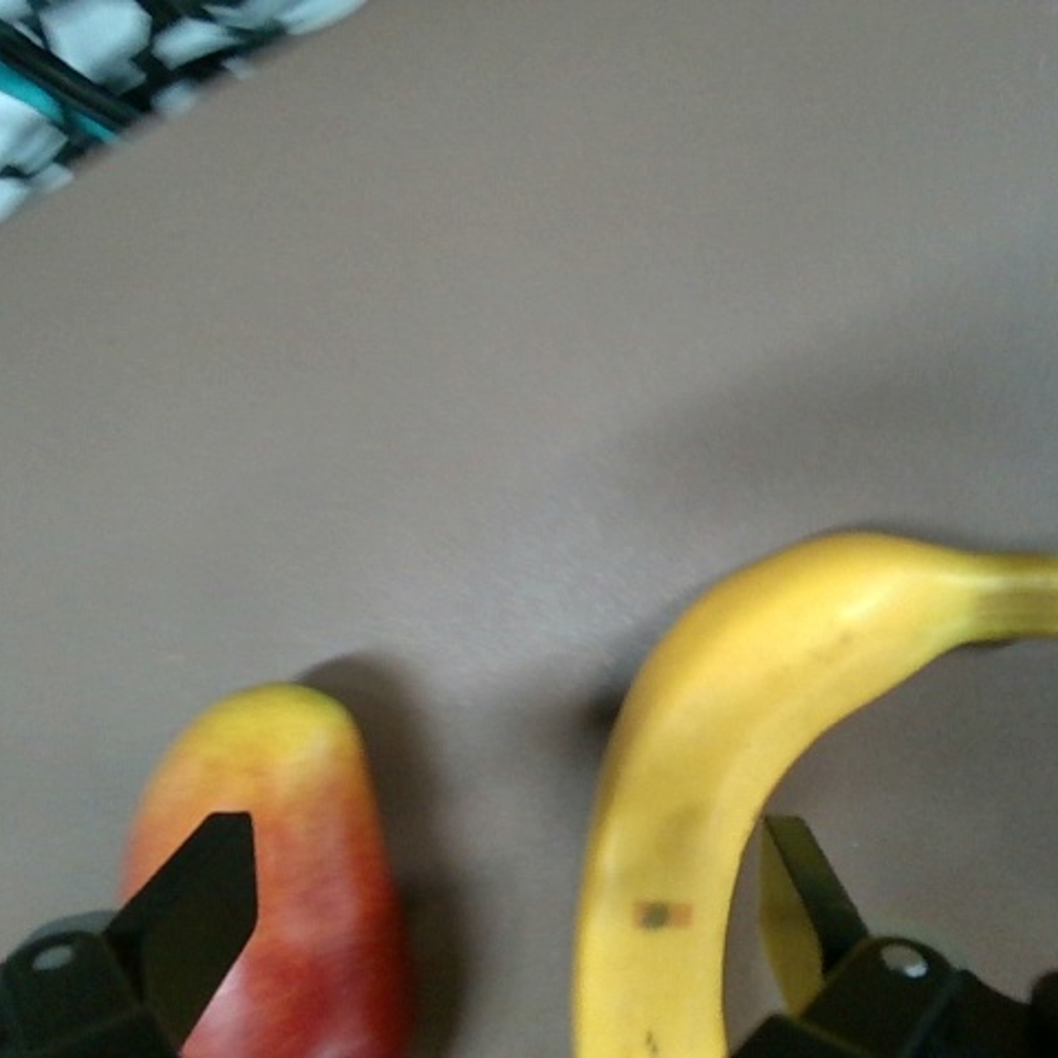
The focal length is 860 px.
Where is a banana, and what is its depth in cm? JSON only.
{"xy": [821, 627], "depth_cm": 17.0}
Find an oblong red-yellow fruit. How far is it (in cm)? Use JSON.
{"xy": [316, 986], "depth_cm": 18.0}
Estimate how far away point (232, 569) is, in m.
0.238
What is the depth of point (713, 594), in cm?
18.6
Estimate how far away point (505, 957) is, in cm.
21.9
